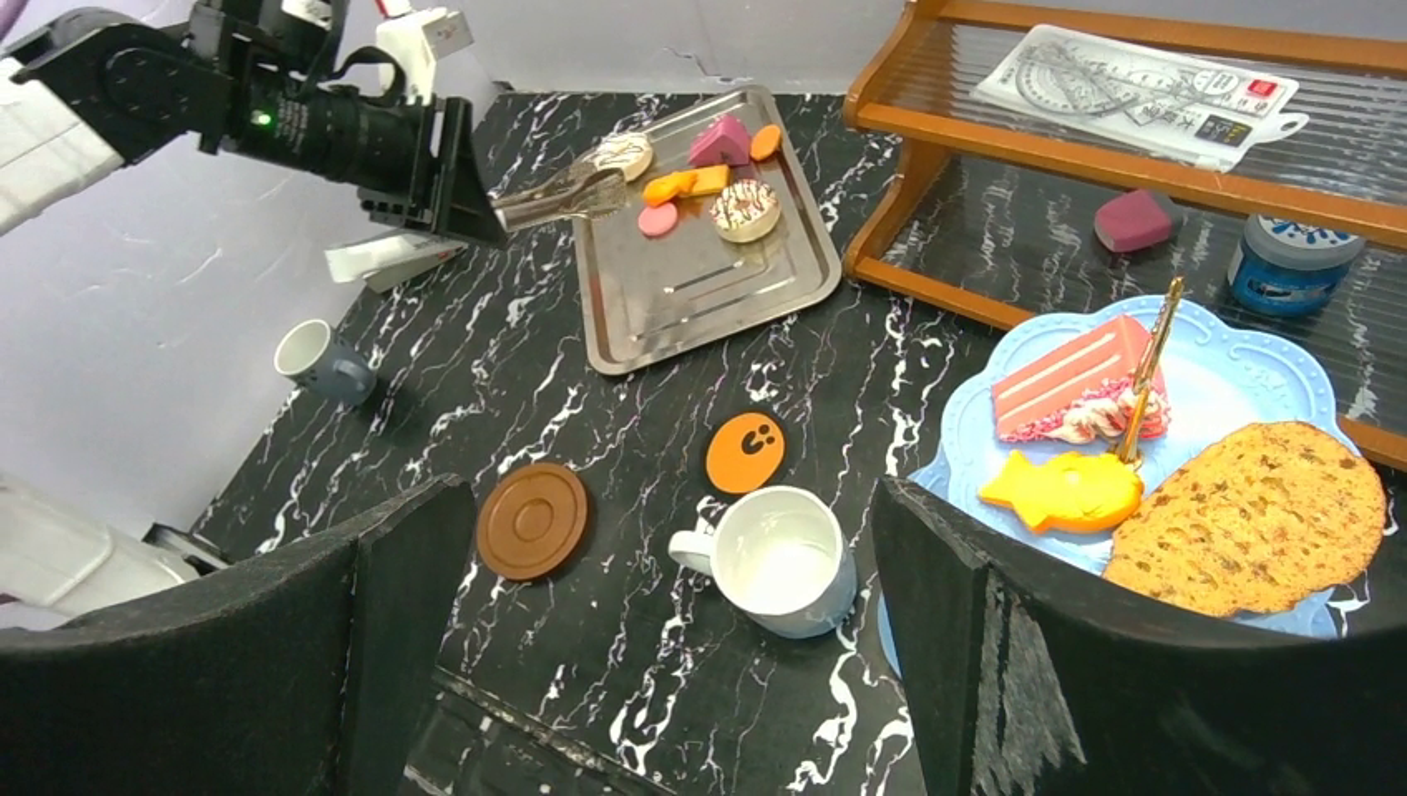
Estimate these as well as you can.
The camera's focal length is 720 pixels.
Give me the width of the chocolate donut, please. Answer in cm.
6.9 cm
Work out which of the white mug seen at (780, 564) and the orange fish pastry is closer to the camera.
The orange fish pastry
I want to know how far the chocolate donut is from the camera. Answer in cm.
71.8 cm
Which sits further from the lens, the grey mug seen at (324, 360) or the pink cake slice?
The grey mug
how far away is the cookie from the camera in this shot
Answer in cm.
26.2 cm
